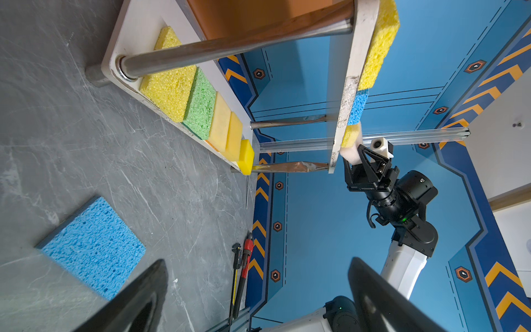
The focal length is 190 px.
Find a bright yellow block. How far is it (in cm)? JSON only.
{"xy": [231, 153], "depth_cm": 47.8}
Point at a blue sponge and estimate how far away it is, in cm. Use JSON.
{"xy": [93, 244], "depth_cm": 24.5}
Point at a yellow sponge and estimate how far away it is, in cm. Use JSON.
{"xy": [164, 87], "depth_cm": 28.3}
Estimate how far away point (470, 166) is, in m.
0.780
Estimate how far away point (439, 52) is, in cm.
55.6
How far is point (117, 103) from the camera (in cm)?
29.6
